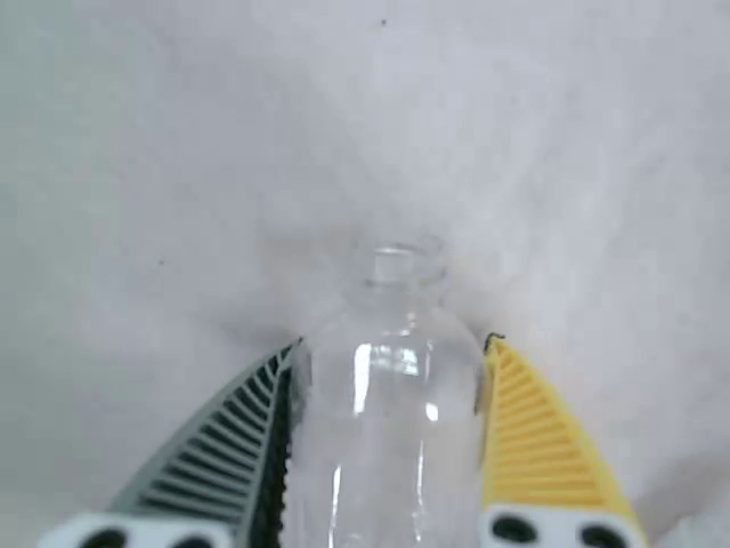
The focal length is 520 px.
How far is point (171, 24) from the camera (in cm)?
10.0
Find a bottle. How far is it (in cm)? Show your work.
Pixel: (389, 381)
Opposite edges: (291, 389), (480, 397)
Apparent size = √((480 - 291)² + (397 - 389)²) = 189 px
Actual size ≈ 4.1 cm
Distance from the camera = focal length · actual size / apparent size = 520 · 4.1 / 189 = 11.3 cm
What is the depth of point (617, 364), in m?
0.132
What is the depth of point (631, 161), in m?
0.109
